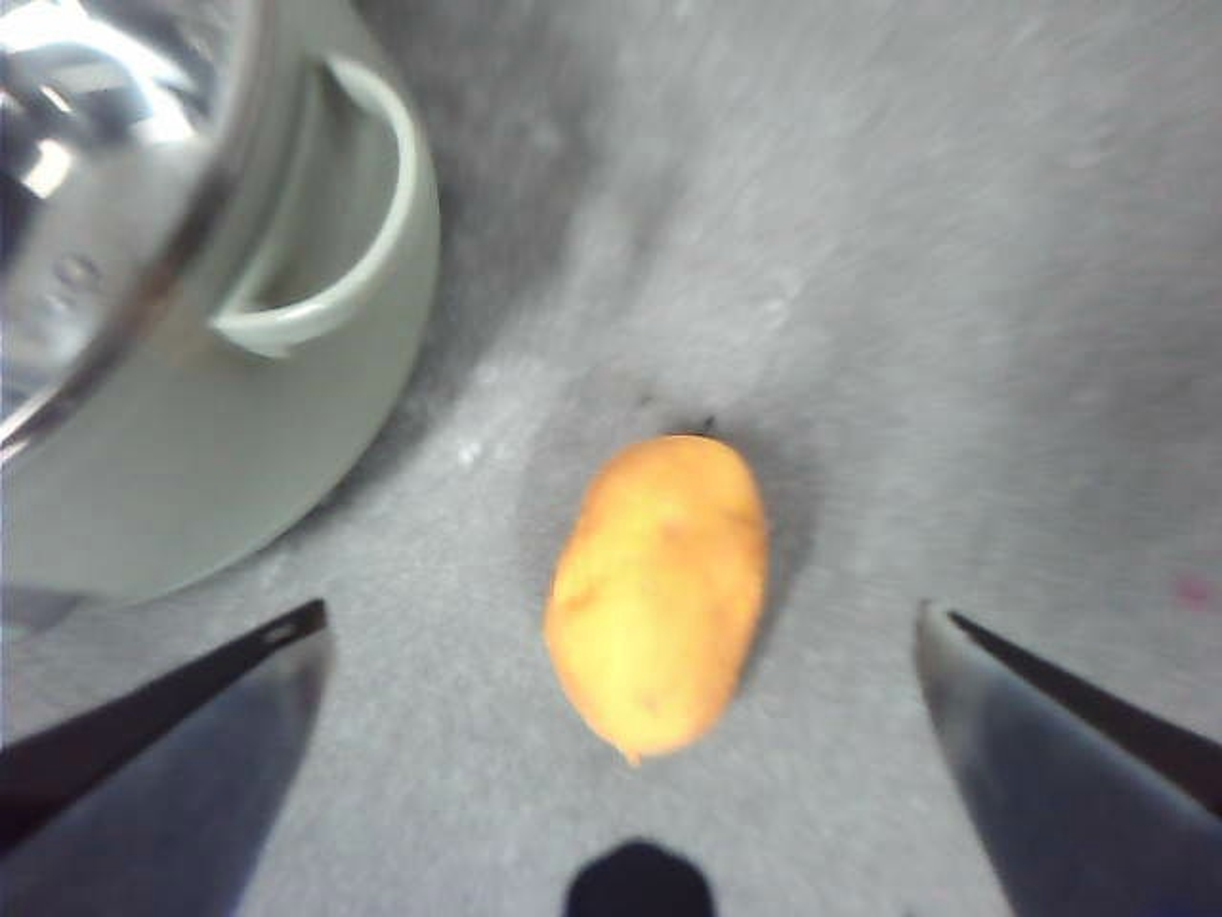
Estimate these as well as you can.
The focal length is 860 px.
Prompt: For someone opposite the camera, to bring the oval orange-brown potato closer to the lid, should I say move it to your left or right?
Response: right

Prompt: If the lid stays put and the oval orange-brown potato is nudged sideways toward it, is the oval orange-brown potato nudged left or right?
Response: left

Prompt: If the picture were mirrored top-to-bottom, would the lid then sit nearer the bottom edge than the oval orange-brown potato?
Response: yes

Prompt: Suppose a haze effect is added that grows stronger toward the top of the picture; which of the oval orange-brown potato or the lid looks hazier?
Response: the lid

